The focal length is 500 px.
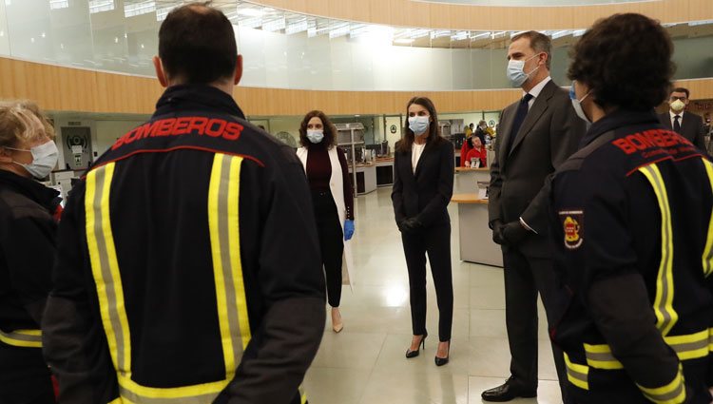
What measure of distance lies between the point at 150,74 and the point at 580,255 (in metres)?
10.1

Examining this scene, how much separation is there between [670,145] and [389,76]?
15505 millimetres

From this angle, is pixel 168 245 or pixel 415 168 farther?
pixel 415 168

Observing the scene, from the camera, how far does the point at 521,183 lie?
2.60m

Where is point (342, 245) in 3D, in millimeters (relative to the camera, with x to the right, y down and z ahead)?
(-111, 352, 4016)

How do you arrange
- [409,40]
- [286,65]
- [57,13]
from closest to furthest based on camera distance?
[57,13]
[286,65]
[409,40]

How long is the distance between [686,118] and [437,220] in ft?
11.9

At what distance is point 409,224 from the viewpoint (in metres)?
3.35

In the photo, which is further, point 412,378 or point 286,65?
point 286,65

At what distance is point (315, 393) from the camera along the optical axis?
3.09 meters

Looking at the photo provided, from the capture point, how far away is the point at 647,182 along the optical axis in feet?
4.05

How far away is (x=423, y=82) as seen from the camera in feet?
56.1

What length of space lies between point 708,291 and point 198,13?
148 cm

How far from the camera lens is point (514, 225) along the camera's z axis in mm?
2533

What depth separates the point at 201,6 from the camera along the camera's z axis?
116 centimetres

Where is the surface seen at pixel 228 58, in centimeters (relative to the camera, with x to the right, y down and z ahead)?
(-30, -33, 116)

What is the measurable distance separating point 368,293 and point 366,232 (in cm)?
355

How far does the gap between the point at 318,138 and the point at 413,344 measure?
5.81 ft

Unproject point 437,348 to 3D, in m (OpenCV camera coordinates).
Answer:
(0.58, 1.04, 3.56)

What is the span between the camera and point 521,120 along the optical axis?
2.70 m

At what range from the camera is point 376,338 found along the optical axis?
388 cm

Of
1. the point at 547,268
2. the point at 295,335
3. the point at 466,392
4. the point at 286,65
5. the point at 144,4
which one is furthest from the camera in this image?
the point at 286,65

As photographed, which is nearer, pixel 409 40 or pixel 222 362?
pixel 222 362
